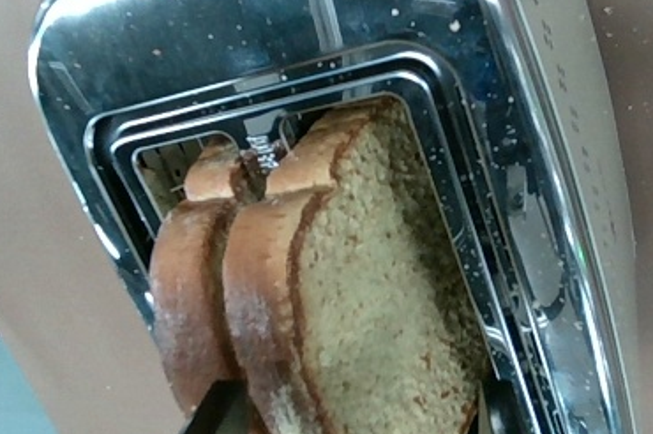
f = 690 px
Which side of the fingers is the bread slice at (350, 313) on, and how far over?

Maybe 0.3 cm to the left.

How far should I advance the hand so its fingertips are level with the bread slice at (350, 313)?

That'd be 1.0 cm.

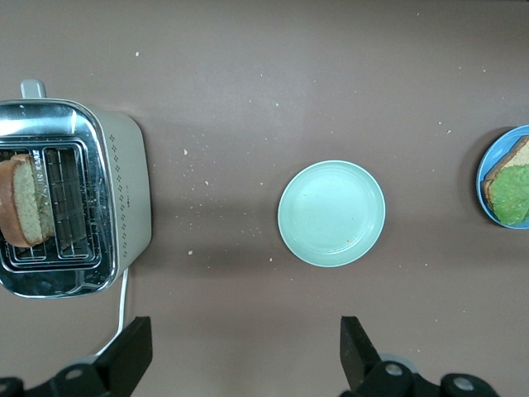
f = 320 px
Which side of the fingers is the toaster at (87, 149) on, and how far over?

Maybe 20.5 cm to the left.

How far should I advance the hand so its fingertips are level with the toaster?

That'd be 22.5 cm.

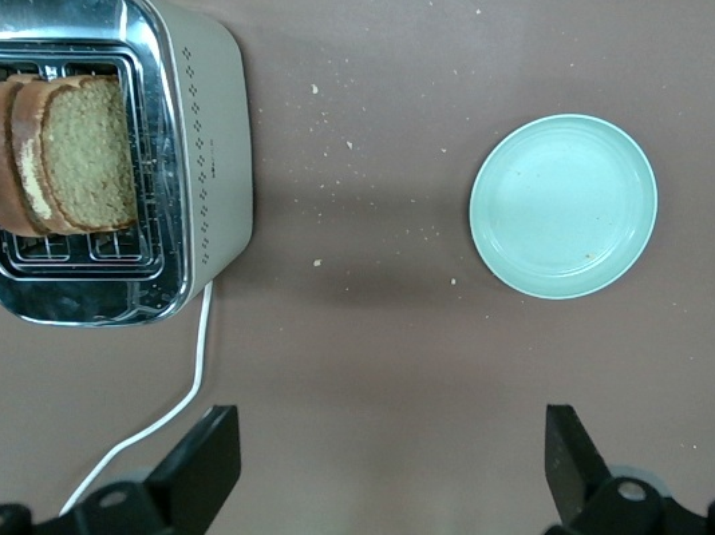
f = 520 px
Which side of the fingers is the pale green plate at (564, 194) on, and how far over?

Maybe 15.7 cm to the right.

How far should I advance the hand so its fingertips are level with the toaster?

That'd be 18.9 cm.

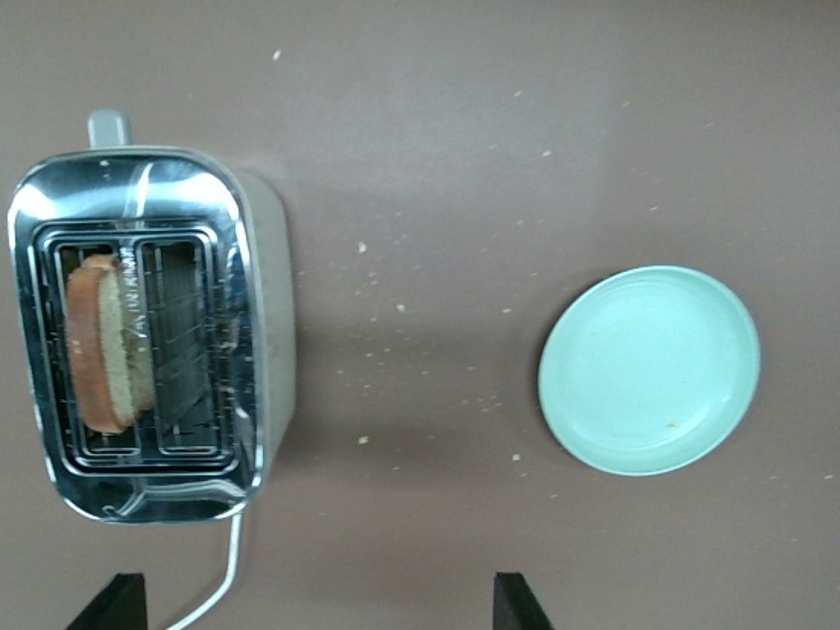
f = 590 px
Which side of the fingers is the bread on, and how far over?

Maybe 13.3 cm to the left.

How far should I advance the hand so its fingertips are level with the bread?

That'd be 17.6 cm.

